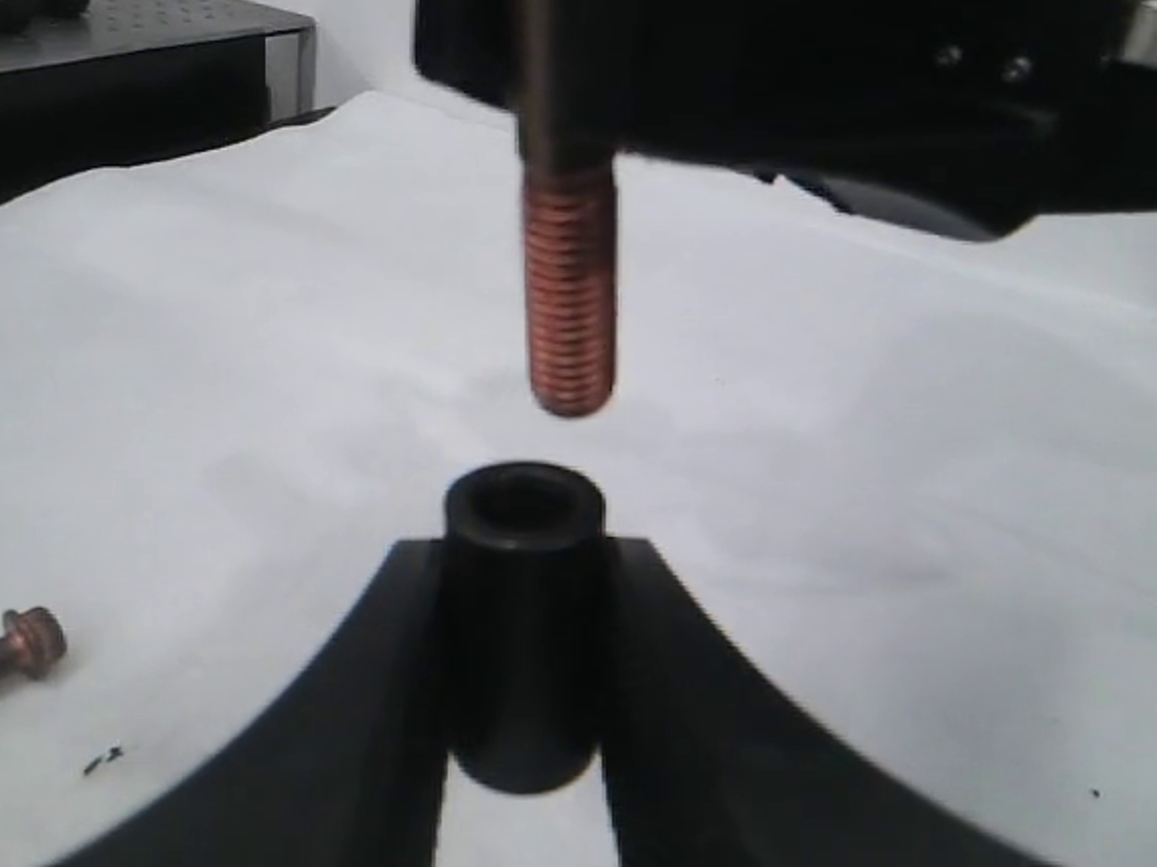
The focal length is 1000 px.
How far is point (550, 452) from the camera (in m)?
0.40
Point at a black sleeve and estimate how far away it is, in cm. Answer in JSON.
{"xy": [523, 675], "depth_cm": 10.6}
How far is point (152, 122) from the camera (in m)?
0.69
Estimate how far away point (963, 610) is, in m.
0.35
